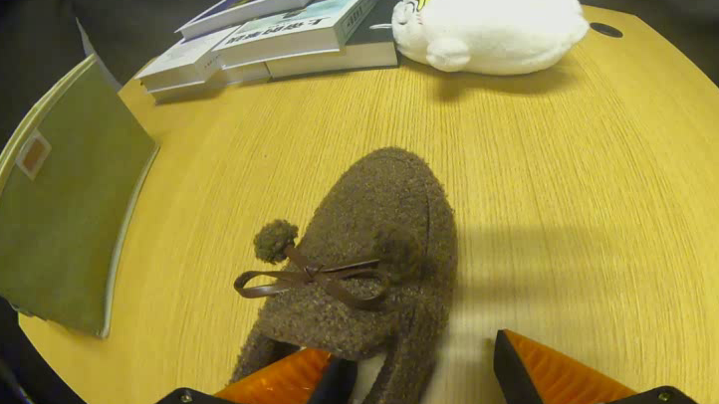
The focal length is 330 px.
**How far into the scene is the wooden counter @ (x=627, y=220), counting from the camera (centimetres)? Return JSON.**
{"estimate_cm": 16.9}

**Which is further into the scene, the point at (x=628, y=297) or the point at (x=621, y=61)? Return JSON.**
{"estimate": "point at (x=621, y=61)"}

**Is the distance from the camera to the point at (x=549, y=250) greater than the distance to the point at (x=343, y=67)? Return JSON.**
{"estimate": false}

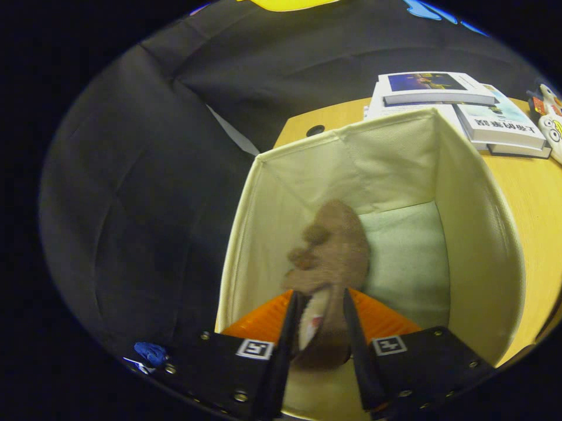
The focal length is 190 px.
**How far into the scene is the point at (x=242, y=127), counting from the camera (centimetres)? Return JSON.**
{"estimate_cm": 77.0}

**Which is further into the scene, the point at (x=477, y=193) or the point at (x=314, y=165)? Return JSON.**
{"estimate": "point at (x=314, y=165)"}

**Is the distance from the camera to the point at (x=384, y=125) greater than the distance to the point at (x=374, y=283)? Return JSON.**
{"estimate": false}

